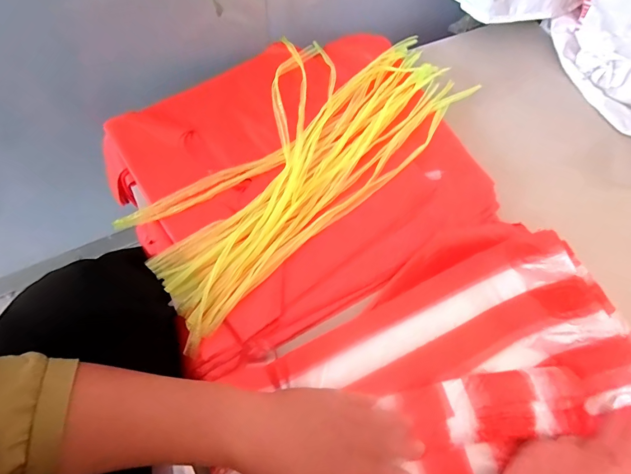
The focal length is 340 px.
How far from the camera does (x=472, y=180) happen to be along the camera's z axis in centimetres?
49.9

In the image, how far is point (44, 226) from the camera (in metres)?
0.962

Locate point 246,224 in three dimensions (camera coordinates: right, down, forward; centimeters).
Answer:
(-8.8, -1.7, 43.7)

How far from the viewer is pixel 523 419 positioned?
0.331m

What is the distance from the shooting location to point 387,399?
0.363 meters

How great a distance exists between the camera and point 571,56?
62.9 centimetres

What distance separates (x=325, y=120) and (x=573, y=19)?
507mm

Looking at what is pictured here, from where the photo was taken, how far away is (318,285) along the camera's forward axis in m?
0.444

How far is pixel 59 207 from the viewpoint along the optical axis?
3.087 ft

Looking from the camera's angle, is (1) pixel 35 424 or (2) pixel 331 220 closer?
(1) pixel 35 424

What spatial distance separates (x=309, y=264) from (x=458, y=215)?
222 millimetres

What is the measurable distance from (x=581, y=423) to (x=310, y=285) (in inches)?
12.16

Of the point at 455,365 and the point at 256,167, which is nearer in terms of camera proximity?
the point at 455,365

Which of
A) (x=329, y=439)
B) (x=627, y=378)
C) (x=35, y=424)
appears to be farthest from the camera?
(x=627, y=378)

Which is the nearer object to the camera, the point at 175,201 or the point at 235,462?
the point at 235,462

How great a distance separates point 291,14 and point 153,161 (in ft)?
1.139

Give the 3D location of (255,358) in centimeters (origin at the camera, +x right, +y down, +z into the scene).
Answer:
(-7.2, 14.7, 41.5)

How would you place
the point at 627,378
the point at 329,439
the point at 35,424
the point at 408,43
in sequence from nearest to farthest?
the point at 35,424, the point at 329,439, the point at 627,378, the point at 408,43

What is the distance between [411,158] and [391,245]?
0.137m

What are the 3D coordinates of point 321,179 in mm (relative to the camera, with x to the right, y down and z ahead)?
(9, -81, 483)

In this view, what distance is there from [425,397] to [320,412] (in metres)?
0.114

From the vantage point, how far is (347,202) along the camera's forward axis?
480mm

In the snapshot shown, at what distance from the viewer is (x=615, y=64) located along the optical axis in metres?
0.585
